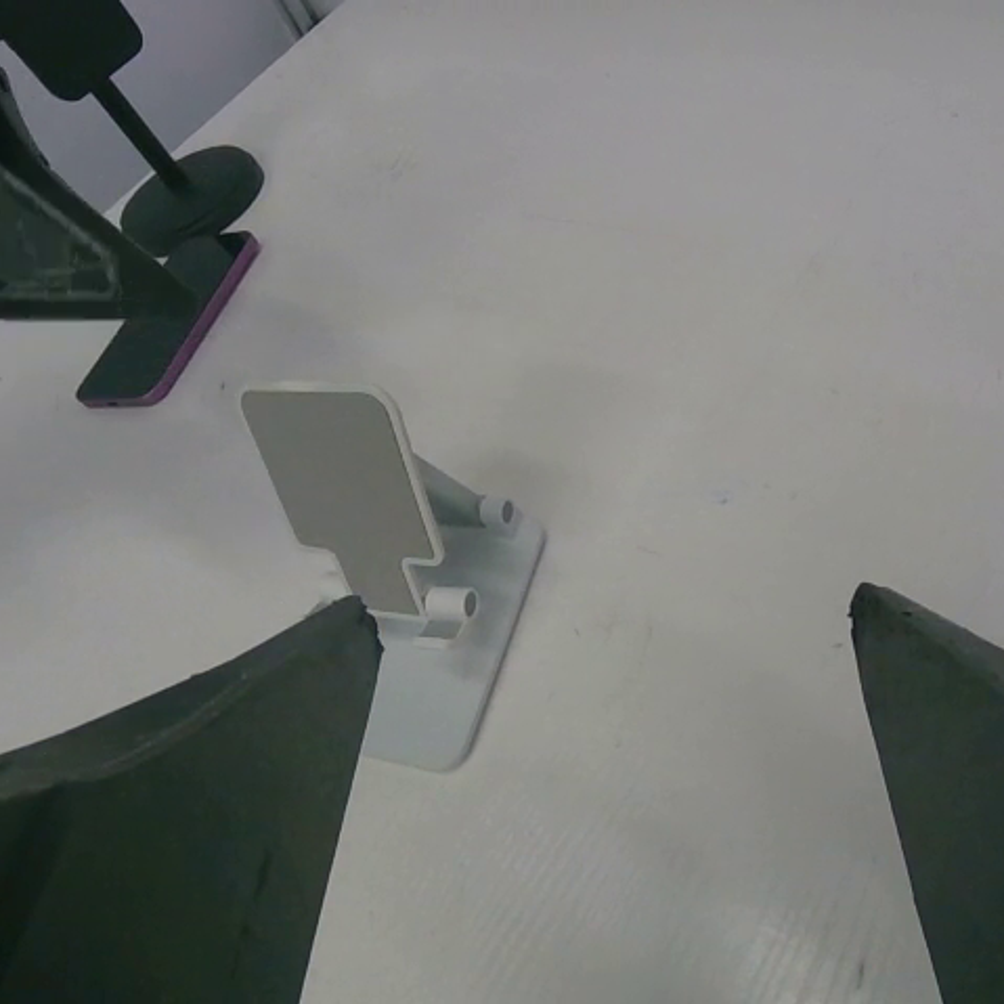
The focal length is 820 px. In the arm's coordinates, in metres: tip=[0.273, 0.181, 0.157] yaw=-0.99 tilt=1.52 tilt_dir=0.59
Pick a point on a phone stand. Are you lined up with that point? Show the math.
Phone stand: at (418, 518)
Going straight down, the gripper lands at: (745, 828)
Error right in the image ≈ -0.085 m
Error up in the image ≈ 0.081 m
Image right, in the arm's axes = (cos(yaw), sin(yaw)) = (cos(-0.99), sin(-0.99)) = (0.549, -0.836)
Image up, in the arm's axes = (-sin(yaw), cos(yaw)) = (0.836, 0.549)
Move = error right · image right + error up · image up = -0.085 · (0.549, -0.836) + 0.081 · (0.836, 0.549) = (0.021, 0.116) m
Target = tip + move = (0.273, 0.181) + (0.021, 0.116) = (0.294, 0.297) m
Length of the move = √(0.021² + 0.116²) = 0.118 m
Lined up (within 0.02 m)? 0.118 ≥ 0.02, so no
